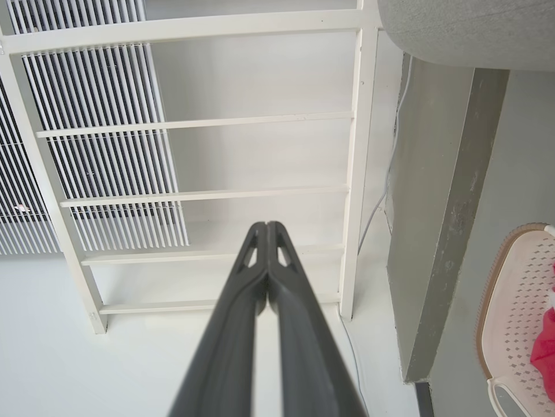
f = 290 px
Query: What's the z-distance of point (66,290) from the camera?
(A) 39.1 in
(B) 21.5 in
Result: A
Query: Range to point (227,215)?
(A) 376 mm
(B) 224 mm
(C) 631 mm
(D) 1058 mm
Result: D
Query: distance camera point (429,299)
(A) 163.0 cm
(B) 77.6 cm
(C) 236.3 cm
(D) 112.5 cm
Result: B
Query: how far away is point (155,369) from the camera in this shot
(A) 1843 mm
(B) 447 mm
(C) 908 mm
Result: C
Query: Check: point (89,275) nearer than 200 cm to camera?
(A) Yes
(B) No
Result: A
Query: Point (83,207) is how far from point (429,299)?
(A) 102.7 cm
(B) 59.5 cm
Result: A
